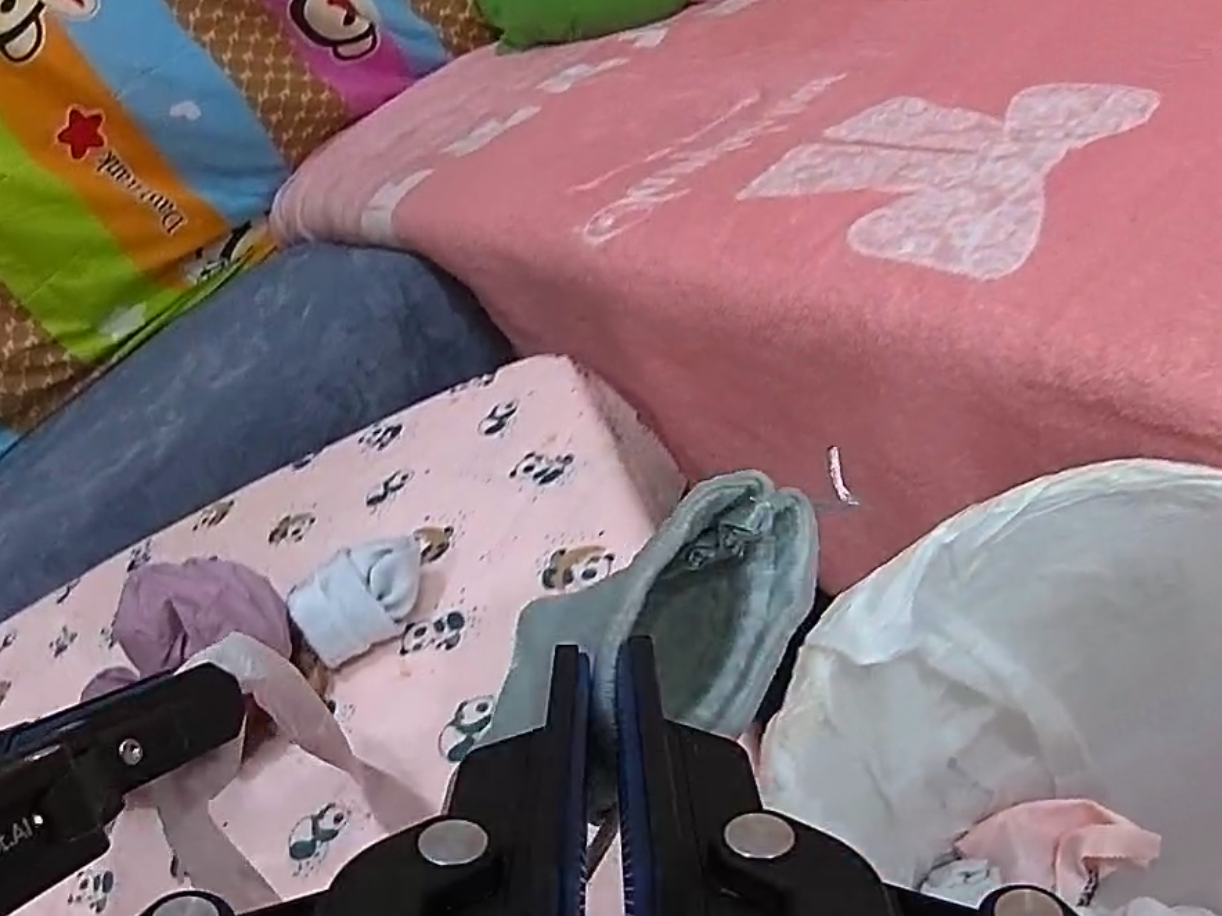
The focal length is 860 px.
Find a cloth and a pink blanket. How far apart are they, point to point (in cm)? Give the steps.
Cloth: pixel (357, 602), depth ≈ 38.3 cm
Pink blanket: pixel (980, 234), depth ≈ 40.4 cm
Gap across the image ≈ 35.9 cm
Depth gap = 40.4 − 38.3 = 2.1 cm
Total distance = √(gap across the image² + depth gap²) = √(35.9² + 2.1²) = 36.0 cm
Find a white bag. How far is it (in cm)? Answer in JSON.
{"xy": [1179, 646], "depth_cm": 31.9}
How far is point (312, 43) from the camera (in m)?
1.028
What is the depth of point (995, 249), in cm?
39.0
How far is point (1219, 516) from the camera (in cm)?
27.5
